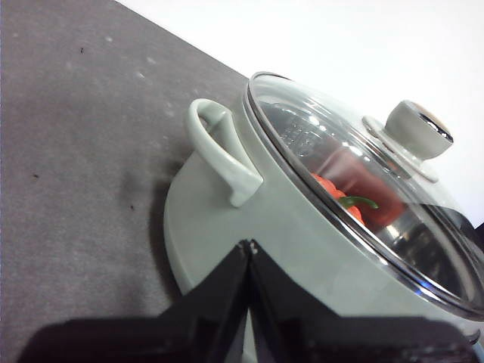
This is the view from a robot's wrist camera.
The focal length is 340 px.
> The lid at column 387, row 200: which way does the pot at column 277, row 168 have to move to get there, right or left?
Right.
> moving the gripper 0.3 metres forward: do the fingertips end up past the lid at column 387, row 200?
Yes.
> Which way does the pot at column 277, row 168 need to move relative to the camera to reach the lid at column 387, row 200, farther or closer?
Farther.
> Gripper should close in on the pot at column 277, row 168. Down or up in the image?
Up.
